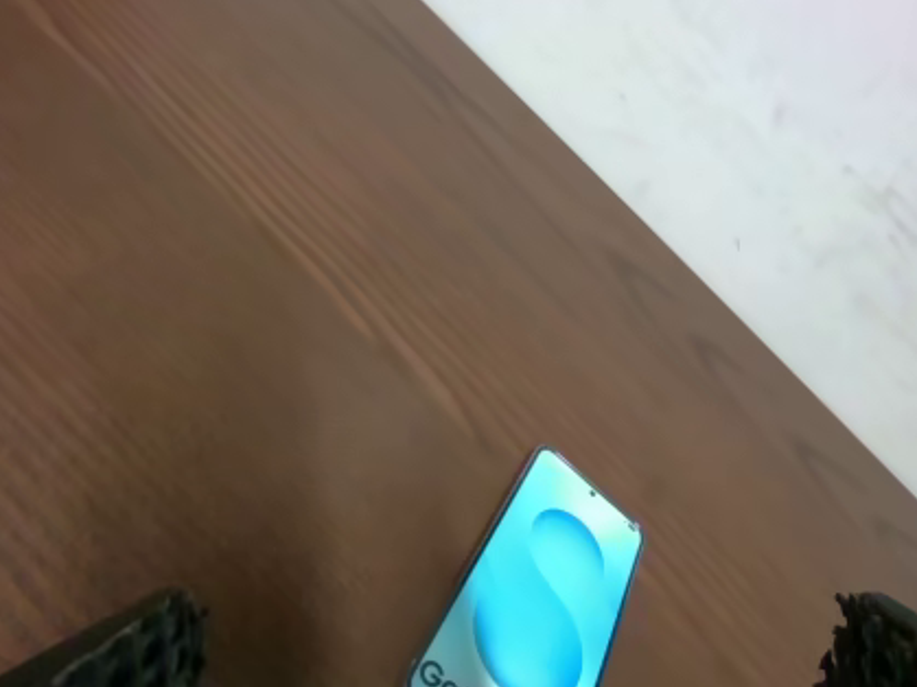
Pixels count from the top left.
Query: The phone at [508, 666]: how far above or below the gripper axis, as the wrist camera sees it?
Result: The up/down offset of the phone at [508, 666] from the tool axis, in the gripper frame, is 13.4 centimeters down.
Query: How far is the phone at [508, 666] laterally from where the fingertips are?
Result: The arm's lateral step to align the jaws with the phone at [508, 666] is 0.3 centimeters left.
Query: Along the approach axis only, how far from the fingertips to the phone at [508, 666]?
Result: In the gripper's forward direction, the gap from the tips to the phone at [508, 666] measures 11.5 centimeters.
